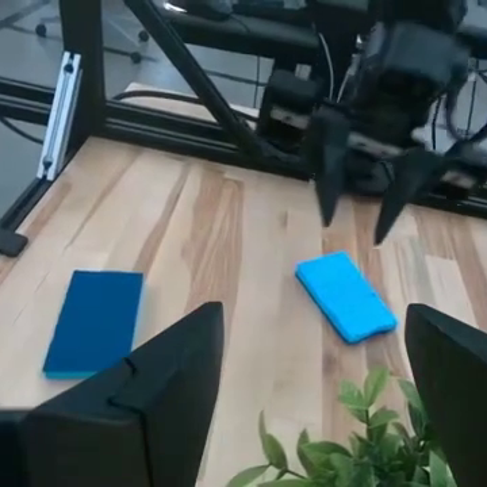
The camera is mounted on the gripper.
Does dragging the blue sponge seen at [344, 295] rightward take it away from the middle of the image? Answer: yes
Answer true or false: in the wrist camera view, the gripper is to the right of the plant. Answer: false
Would a depth camera at this viewpoint give the plant a greater depth reading than the blue sponge? Answer: no
Would turning the camera left reduce the error in centring the plant? Answer: no
Suppose a radar at the camera lens pinged once. Would the echo off the blue sponge arrive after the echo off the plant? Answer: yes
To set a cup down as far from the blue sponge as possible, which side of the image should it go on, left or right? Answer: left
